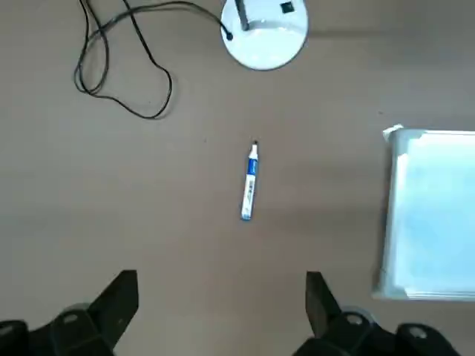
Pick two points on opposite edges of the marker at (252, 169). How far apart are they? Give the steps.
Physical size ≈ 13.6 cm
Edge pixels: (245, 220), (256, 141)
Apparent size = √((256 - 245)² + (220 - 141)²) = 80 px
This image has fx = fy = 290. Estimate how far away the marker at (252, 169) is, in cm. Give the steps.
Depth = focal length · physical size / apparent size = 290 · 13.6 / 80 = 49.3 cm
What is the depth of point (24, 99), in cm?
48.7
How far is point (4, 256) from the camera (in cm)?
52.1
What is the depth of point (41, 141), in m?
0.495
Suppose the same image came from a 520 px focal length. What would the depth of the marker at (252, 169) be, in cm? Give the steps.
Depth = focal length · physical size / apparent size = 520 · 13.6 / 80 = 88.4 cm
